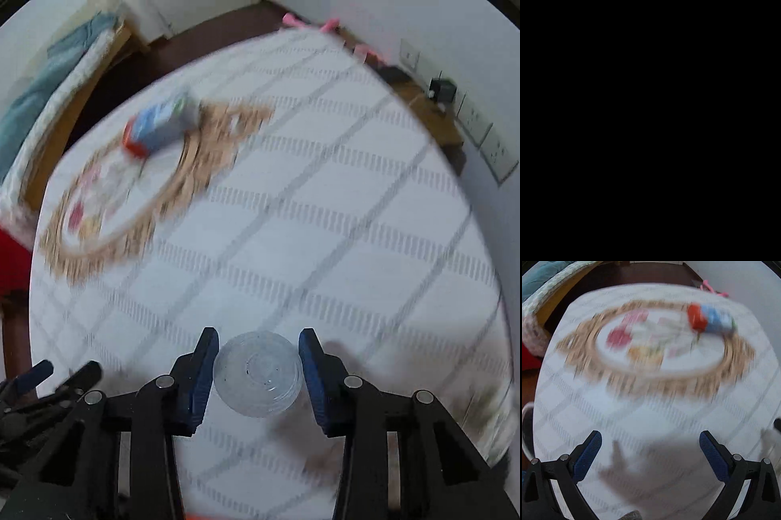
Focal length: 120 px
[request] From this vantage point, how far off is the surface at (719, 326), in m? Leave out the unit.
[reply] 0.160
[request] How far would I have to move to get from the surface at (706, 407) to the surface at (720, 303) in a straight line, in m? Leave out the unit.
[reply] 0.288
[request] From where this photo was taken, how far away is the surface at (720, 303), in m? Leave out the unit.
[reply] 0.224
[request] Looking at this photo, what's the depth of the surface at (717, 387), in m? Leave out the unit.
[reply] 0.159
